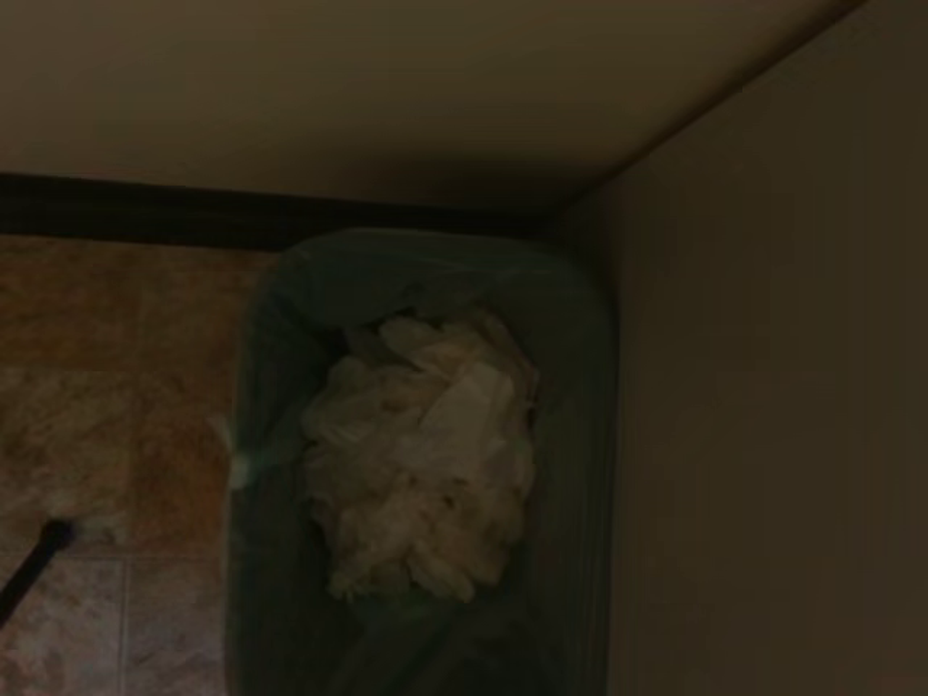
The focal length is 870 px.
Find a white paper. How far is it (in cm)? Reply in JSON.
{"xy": [428, 457], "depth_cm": 84.5}
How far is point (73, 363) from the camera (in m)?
1.079
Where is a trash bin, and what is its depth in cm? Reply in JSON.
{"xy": [437, 257], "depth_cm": 68.2}
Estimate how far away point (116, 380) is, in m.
1.084
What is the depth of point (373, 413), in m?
0.838
